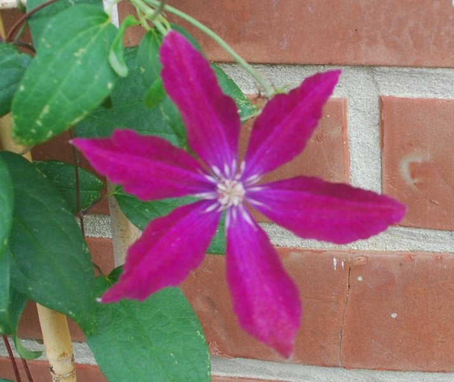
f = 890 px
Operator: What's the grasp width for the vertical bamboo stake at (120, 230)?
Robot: 1.3 cm
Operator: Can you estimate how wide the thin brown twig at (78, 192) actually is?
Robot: 0.2 cm
